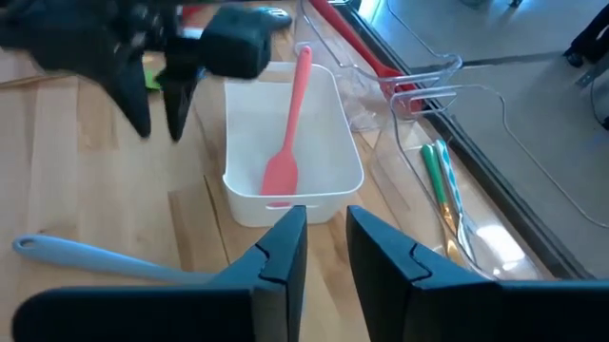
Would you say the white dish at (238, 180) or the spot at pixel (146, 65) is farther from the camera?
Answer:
The spot at pixel (146, 65).
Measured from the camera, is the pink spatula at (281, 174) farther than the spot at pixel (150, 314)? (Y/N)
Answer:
Y.
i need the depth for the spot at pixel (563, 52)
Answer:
265.1 centimeters.
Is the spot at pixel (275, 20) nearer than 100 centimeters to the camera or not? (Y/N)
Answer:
Y.
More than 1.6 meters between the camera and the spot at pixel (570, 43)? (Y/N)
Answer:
Y.
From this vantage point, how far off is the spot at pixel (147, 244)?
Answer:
31.1 centimeters.
